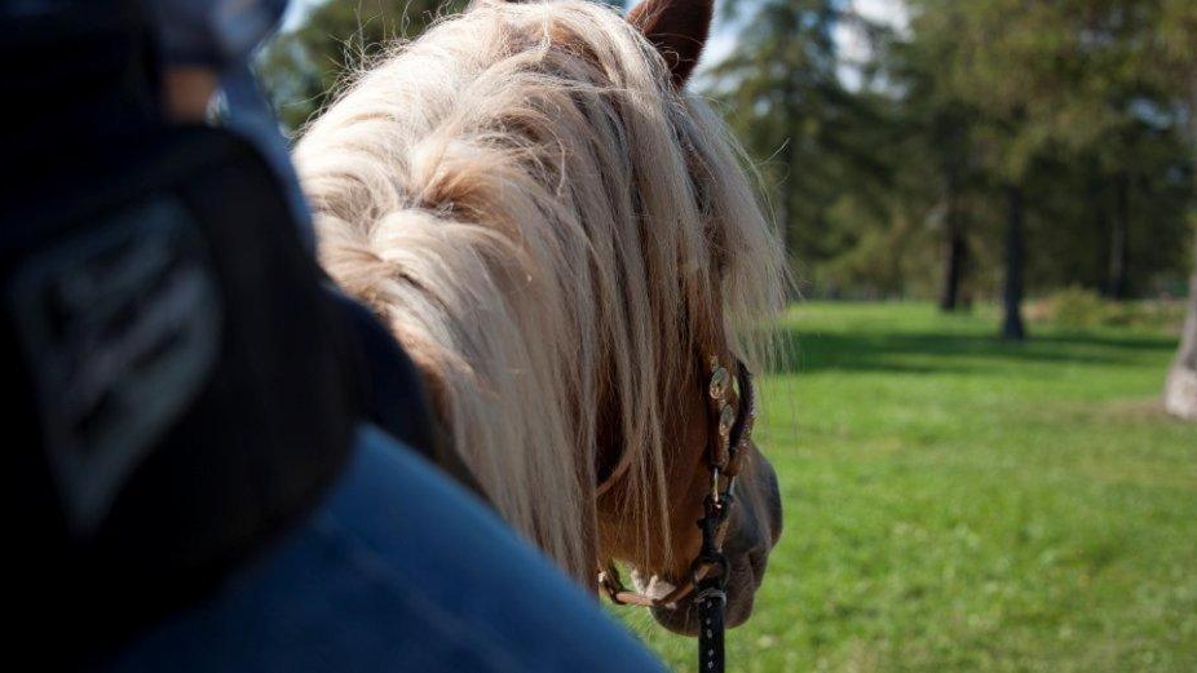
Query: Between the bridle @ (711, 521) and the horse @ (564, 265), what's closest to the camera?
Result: The horse
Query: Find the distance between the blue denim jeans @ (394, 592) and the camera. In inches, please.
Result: Approximately 43.1 in
